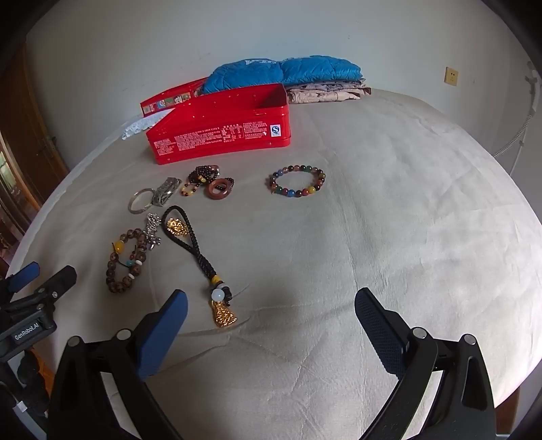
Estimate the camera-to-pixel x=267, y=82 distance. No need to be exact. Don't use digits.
four hundred seventy millimetres
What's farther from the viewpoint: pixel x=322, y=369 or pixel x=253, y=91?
pixel x=253, y=91
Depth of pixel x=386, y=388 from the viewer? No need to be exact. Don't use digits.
ninety-six millimetres
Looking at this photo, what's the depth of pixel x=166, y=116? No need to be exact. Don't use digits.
three hundred forty-four millimetres
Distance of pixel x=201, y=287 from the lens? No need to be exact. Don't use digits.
one hundred sixty-seven millimetres
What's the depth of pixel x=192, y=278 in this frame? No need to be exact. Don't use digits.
one hundred seventy-three millimetres
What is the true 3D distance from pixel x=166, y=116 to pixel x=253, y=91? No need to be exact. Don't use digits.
two hundred seventeen millimetres
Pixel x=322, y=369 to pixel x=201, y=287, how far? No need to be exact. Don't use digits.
one hundred seventeen millimetres
